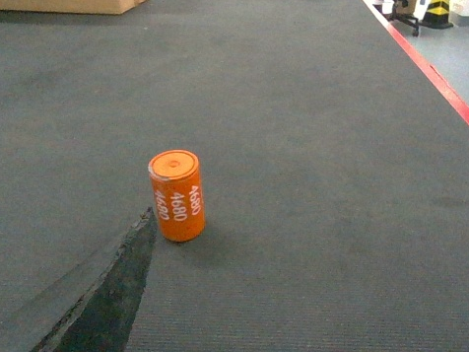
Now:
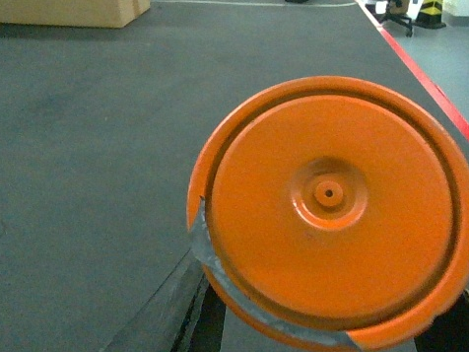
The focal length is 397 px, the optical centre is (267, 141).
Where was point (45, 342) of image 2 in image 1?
[13, 284]
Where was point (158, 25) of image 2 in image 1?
[156, 12]
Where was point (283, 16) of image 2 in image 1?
[282, 5]
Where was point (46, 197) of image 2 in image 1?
[29, 158]
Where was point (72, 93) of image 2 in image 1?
[65, 69]
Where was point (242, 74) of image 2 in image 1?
[236, 54]
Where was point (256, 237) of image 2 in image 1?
moved
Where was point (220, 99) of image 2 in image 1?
[211, 75]
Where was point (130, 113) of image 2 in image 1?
[120, 87]
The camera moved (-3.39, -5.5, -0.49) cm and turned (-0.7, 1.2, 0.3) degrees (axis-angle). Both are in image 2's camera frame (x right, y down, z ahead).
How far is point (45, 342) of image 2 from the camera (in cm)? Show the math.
In image 1: (13, 284)
Lens distortion: small
Corrected for the turn = (13, 284) rotated by (0.7, -1.2, -0.3) degrees = (3, 282)
Shift in y = 282 - 342 = -60 px
Pixels from centre = 282 - 141 = 141 px
Depth = (focal length * move down - pixels from centre * move ahead) / shift = (397 * (-5.5) - 141 * (-0.49)) / (-60) = (-2183.5 - (-69.09)) / (-60) = -2114.41 / (-60) = 35.2 cm
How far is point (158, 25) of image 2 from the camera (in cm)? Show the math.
In image 1: (156, 12)
Lens distortion: small
Corrected for the turn = (156, 12) rotated by (0.7, -1.2, -0.3) degrees = (146, 6)
Shift in y = 6 - 25 = -19 px
Pixels from centre = 6 - 141 = -135 px
Depth = (focal length * move down - pixels from centre * move ahead) / shift = (397 * (-5.5) - (-135) * (-0.49)) / (-19) = (-2183.5 - 66.15) / (-19) = -2249.65 / (-19) = 118.4 cm
